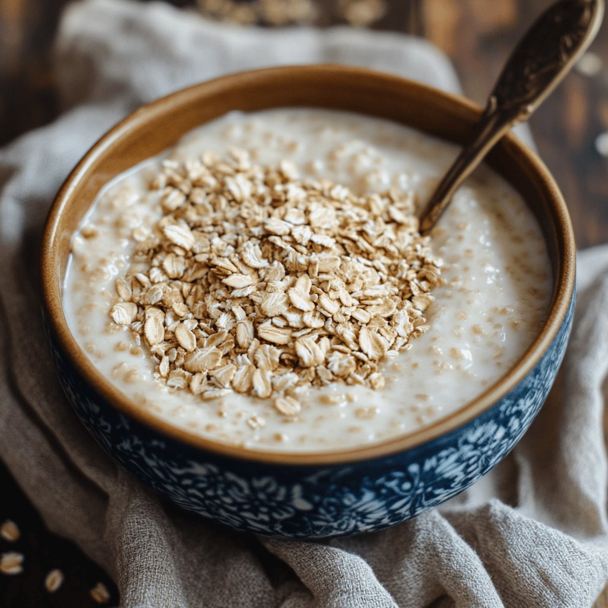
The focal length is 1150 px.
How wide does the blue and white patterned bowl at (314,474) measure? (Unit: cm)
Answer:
Approx. 15.0 cm.
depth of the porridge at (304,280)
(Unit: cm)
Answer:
Approx. 35.7 cm.
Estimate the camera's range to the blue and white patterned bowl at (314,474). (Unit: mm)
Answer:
Approx. 314 mm.
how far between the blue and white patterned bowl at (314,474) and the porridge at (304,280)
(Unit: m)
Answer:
Approx. 0.069 m.
